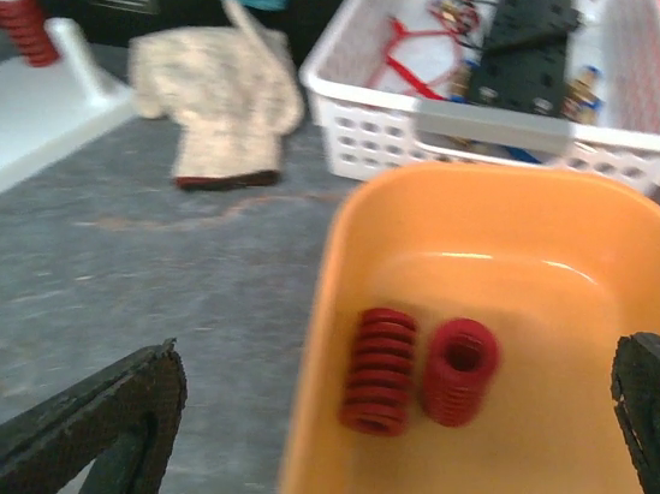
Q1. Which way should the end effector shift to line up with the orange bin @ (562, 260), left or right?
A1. right

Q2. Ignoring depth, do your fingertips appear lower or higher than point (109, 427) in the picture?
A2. higher

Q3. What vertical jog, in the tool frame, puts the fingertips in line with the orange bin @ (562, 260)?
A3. 7.5 cm down

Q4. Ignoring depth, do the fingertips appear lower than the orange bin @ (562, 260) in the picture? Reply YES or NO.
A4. YES

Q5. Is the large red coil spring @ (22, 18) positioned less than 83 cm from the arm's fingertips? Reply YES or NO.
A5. YES

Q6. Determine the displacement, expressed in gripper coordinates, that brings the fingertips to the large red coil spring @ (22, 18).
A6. 26.7 cm left, 4.1 cm up, 28.4 cm forward

